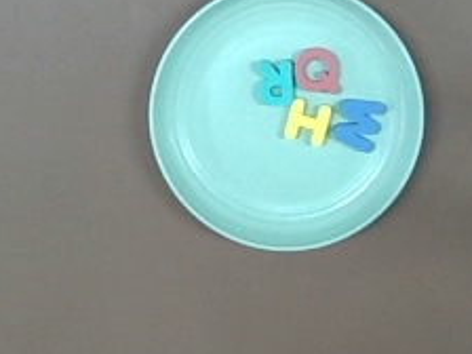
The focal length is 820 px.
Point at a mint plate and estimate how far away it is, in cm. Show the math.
Pixel: (211, 131)
Endpoints: (148, 116), (424, 116)
Apparent span = 424 - 148 = 276 px
True span ~ 20.0 cm
Depth = focal length * true span / apparent span = 820 * 20.0 / 276 = 59.4 cm
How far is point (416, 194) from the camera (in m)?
0.627
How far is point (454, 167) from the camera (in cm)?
62.3
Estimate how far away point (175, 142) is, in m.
0.611
